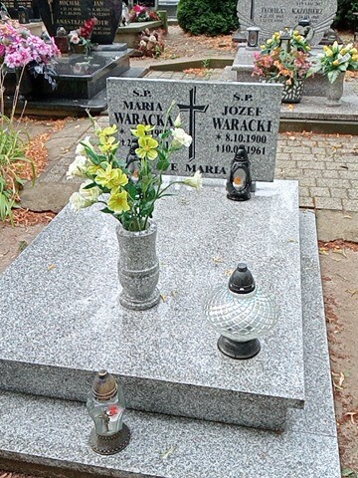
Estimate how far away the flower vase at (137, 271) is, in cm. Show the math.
Endpoints: (137, 232), (140, 310)
Real size: about 26.2 cm
Size in the image = sqrt((140 - 137)^2 + (310 - 232)^2) = 78 px
Focal length: about 510 px
Distance from the camera = focal length * real size / size in the image = 510 * 26.2 / 78 = 171.3 cm
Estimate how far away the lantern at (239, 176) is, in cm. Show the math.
Endpoints: (240, 145), (240, 201)
Real size: about 27.5 cm
Size in the image = 201 - 145 = 56 px
Distance from the camera = focal length * real size / size in the image = 510 * 27.5 / 56 = 250.4 cm
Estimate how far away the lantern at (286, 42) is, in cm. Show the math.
Endpoints: (286, 29), (285, 51)
Real size: about 21.6 cm
Size in the image = sqrt((286 - 285)^2 + (51 - 29)^2) = 22 px
Distance from the camera = focal length * real size / size in the image = 510 * 21.6 / 22 = 500.7 cm
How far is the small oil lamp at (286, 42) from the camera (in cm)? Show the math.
Endpoints: (286, 29), (285, 51)
Real size: about 21.6 cm
Size in the image = sqrt((286 - 285)^2 + (51 - 29)^2) = 22 px
Distance from the camera = focal length * real size / size in the image = 510 * 21.6 / 22 = 500.7 cm
